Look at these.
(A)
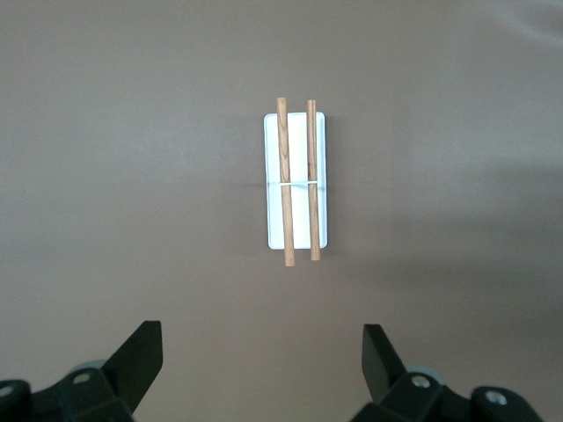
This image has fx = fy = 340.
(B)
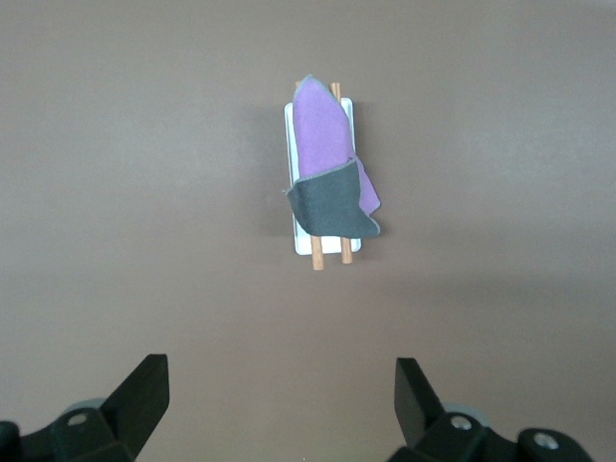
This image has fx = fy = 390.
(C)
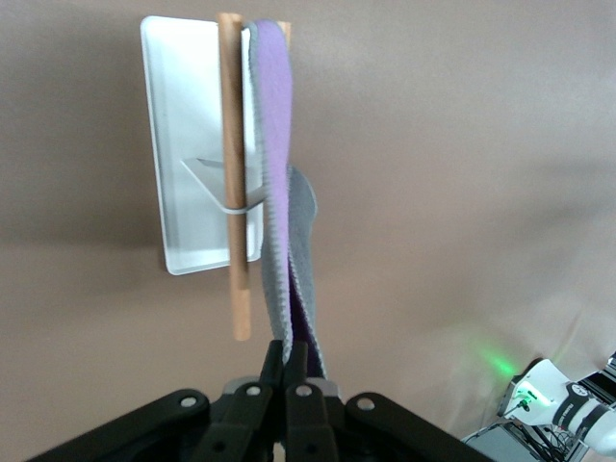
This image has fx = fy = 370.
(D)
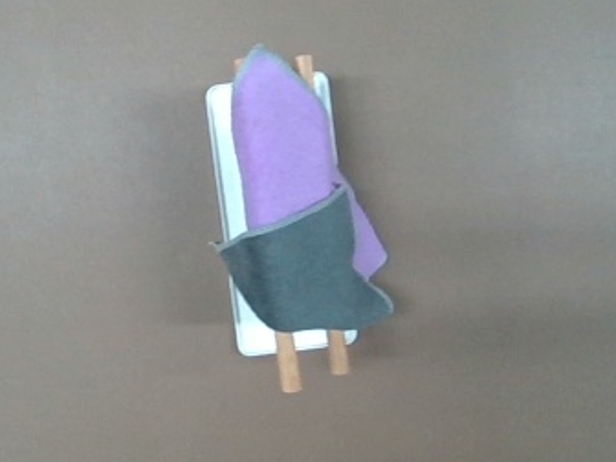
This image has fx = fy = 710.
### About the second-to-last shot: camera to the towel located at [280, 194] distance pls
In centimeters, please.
Looks like 16.1 cm.

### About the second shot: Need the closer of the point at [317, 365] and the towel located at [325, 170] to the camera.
Closer: the towel located at [325, 170]

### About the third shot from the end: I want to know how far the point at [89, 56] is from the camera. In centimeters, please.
About 61.6 cm.

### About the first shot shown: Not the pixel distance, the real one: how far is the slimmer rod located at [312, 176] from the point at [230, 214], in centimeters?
Straight line: 18.5 cm.

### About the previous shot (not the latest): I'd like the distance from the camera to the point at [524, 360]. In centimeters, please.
The camera is 101.9 cm from the point at [524, 360].

